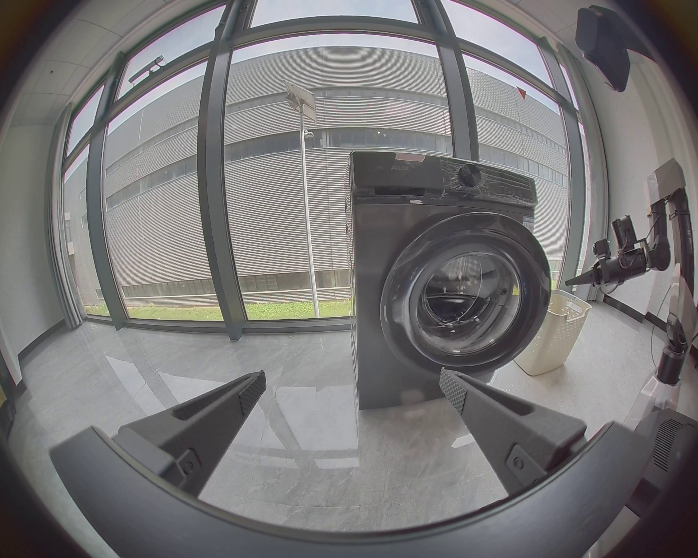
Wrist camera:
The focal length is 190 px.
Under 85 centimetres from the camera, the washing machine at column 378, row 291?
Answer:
yes
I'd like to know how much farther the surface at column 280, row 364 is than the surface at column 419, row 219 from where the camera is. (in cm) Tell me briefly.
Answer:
47.8 centimetres.
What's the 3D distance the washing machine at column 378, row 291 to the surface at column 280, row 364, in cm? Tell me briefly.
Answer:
Estimated: 73.0 centimetres.
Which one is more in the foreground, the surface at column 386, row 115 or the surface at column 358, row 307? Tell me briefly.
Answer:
Going with the surface at column 358, row 307.
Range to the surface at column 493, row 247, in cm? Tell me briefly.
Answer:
46.2 centimetres or so.
